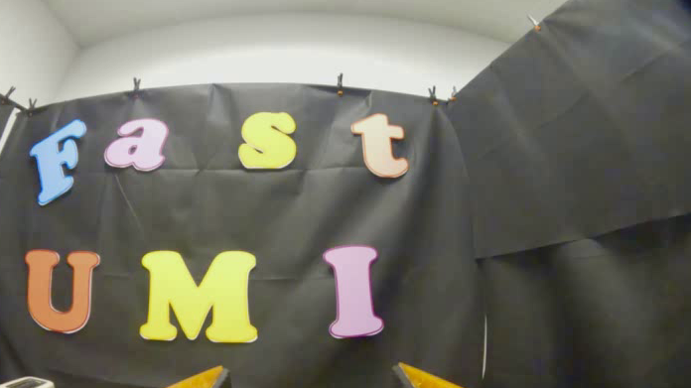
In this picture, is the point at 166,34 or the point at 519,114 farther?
the point at 166,34

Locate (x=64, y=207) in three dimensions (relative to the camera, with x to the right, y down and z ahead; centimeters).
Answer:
(-91.0, 0.1, 75.2)

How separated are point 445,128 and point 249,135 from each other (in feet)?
2.344

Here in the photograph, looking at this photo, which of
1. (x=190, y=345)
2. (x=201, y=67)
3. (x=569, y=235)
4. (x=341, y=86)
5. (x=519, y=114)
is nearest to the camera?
(x=569, y=235)

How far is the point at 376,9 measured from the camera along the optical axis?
1876 mm

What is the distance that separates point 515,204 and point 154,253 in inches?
42.83

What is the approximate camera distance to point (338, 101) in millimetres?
1155

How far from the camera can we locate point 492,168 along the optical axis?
96.3 cm

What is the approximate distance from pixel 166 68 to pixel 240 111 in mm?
843

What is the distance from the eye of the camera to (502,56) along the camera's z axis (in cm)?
87.9

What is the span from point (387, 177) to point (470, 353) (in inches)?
28.48

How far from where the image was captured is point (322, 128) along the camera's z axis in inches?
43.36

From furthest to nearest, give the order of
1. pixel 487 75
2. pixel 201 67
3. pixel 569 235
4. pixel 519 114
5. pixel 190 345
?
pixel 201 67 > pixel 487 75 > pixel 519 114 > pixel 190 345 > pixel 569 235

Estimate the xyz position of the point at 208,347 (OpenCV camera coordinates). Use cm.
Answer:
(-38.4, 48.8, 75.0)

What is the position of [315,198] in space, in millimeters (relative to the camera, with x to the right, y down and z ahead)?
(-93, 17, 995)

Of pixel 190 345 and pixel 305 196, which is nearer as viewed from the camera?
pixel 190 345

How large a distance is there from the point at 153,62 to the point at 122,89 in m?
0.665

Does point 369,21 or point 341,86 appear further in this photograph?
point 369,21

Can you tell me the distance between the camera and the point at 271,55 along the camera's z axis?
156.4cm

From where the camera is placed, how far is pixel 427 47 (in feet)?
6.055

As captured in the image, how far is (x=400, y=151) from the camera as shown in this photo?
1115 millimetres

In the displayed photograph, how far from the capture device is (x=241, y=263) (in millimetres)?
885

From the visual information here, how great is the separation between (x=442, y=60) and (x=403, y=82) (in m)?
0.799
